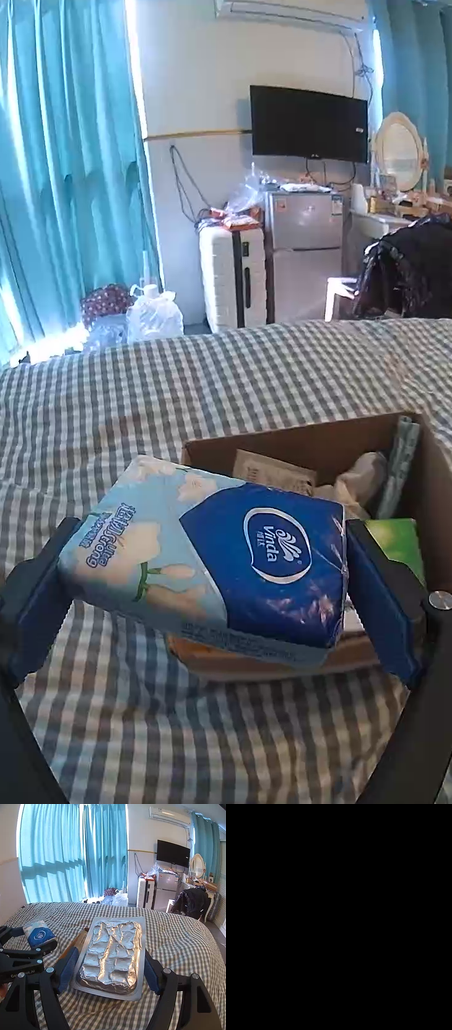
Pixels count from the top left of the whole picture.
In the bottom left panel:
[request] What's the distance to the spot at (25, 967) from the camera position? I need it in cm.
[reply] around 8.3 centimeters
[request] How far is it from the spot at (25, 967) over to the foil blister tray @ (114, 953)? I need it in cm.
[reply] around 10.7 centimeters
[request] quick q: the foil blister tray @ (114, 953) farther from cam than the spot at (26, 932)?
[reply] no
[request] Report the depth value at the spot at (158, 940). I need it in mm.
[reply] around 471 millimeters
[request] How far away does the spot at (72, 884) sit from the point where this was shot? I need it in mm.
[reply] around 1742 millimeters
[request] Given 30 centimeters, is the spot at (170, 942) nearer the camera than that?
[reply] no
